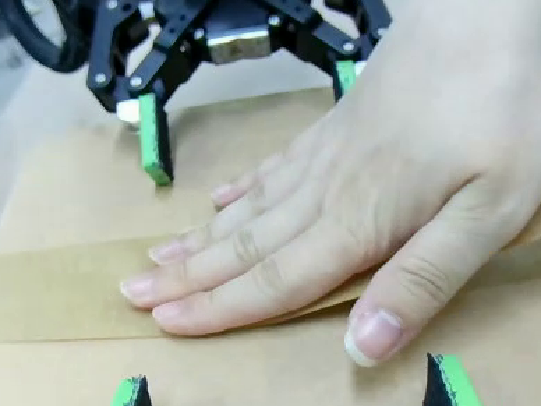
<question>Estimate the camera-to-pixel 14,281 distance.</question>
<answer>198 mm</answer>
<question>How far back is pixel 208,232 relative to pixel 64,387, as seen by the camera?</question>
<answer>29 mm</answer>
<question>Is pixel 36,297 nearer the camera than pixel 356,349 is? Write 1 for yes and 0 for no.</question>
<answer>0</answer>
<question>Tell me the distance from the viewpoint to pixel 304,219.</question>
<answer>162 mm</answer>
